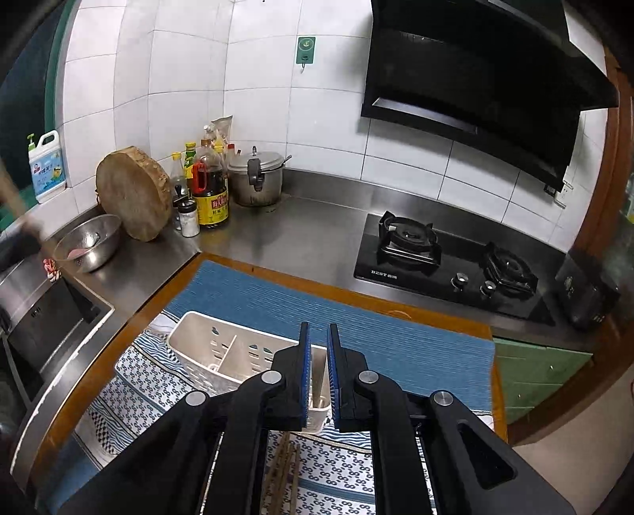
Given the spot at (228, 329) and the round wooden board at (131, 194), return the one closer to the camera. -> spot at (228, 329)
I'd like the distance from the camera to the patterned mat at (131, 380). (in centimeters) Just the number. -> 29.8
The gas hob at (448, 262) — depth, in centimeters? Just the number. -> 73.7
